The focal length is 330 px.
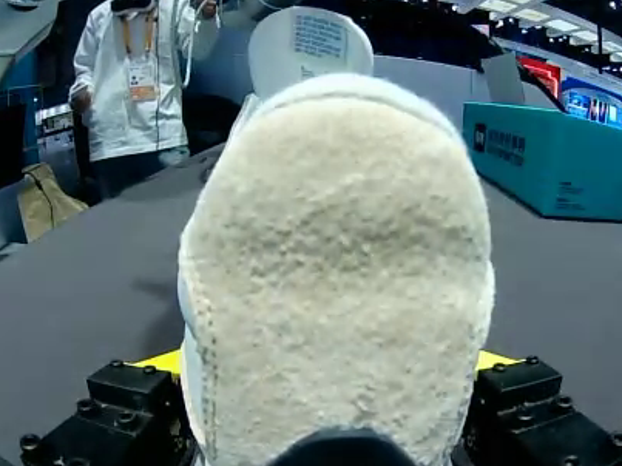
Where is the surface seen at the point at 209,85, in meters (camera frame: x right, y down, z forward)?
(-0.869, -1.235, 2.469)

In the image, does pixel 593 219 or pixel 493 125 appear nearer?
pixel 593 219

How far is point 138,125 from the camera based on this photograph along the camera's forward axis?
0.96 m

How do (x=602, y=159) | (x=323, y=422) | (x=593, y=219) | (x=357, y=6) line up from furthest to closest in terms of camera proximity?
1. (x=357, y=6)
2. (x=593, y=219)
3. (x=602, y=159)
4. (x=323, y=422)

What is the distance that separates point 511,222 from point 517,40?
6675mm

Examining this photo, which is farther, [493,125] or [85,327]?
[493,125]

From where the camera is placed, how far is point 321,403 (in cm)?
5.1

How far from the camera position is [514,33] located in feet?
14.75

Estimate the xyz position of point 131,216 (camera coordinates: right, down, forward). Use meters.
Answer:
(-0.214, -0.019, 0.349)

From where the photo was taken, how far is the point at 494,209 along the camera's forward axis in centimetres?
37.7

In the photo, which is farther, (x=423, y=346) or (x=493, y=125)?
(x=493, y=125)

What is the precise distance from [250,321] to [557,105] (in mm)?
3410

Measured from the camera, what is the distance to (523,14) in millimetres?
4327

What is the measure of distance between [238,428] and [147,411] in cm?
2.7

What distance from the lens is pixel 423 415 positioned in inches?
2.02

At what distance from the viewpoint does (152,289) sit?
0.700ft

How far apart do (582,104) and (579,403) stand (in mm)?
6932

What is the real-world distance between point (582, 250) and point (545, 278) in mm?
105

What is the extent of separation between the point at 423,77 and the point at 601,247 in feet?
8.06

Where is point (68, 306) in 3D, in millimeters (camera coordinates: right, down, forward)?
(-175, 53, 184)

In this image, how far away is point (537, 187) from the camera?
0.36m

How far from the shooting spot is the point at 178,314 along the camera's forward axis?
18.9cm

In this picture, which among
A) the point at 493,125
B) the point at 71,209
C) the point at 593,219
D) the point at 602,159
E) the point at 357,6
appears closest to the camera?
the point at 602,159
